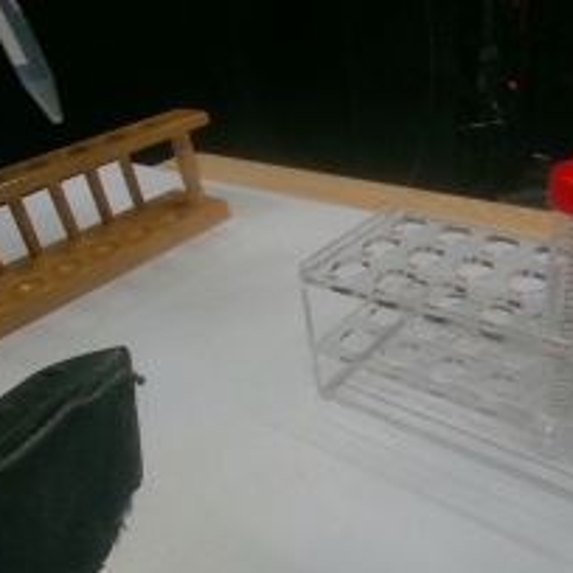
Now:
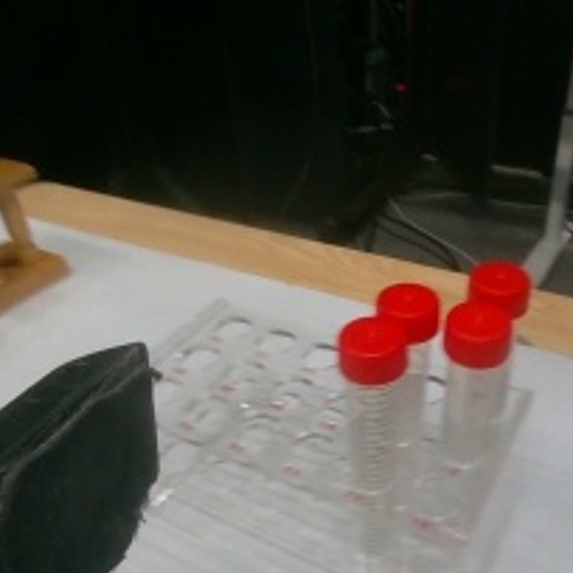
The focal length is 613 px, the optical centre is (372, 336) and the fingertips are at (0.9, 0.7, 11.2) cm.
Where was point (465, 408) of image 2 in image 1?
out of view
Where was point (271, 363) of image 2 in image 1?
[450, 251]
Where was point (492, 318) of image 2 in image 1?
out of view
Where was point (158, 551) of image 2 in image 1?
[338, 428]
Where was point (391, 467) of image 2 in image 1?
out of view
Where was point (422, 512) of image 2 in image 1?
out of view
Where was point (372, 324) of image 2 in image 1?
out of view
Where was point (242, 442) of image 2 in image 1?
[434, 302]
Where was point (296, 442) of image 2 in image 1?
[483, 309]
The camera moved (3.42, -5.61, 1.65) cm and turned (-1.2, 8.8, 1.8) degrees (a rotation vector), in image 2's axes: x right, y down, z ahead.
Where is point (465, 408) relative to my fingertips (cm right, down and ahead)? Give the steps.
Same point in image 1: out of view, so can't triangulate
Depth ≈ 19.9 cm
Right of the camera = (x - centre x) · depth / focal length = (465 - 372) · 19.9 / 613 = 3.0 cm
Down from the camera = (y - centre y) · depth / focal length = (408 - 336) · 19.9 / 613 = 2.3 cm
Offset = (right, down, depth) - fingertips = (3.0, 2.3, 19.9) - (0.9, 0.7, 11.2) = (2.1, 1.6, 8.7) cm
Between the fingers? no
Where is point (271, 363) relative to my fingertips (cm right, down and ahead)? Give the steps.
Same point in image 1: (450, 251)
Lens distortion: small
With the camera's turn undone = (450, 251) rotated by (1.2, -8.8, -1.8) degrees = (353, 238)
Shift in y = 238 - 363 = -125 px
Pixels from centre = 238 - 336 = -98 px
Depth = (focal length · move down - pixels from centre · move ahead) / shift = (613 · (-5.61) - (-98) · 1.65) / (-125) = (-3438.93 - (-161.7)) / (-125) = -3277.23 / (-125) = 26.2 cm
Right of the camera = (x - centre x) · depth / focal length = (271 - 372) · 26.2 / 613 = -4.3 cm
Down from the camera = (y - centre y) · depth / focal length = (363 - 336) · 26.2 / 613 = 1.2 cm
Offset = (right, down, depth) - fingertips = (-4.3, 1.2, 26.2) - (0.9, 0.7, 11.2) = (-5.2, 0.5, 15.0) cm
Between the fingers? no
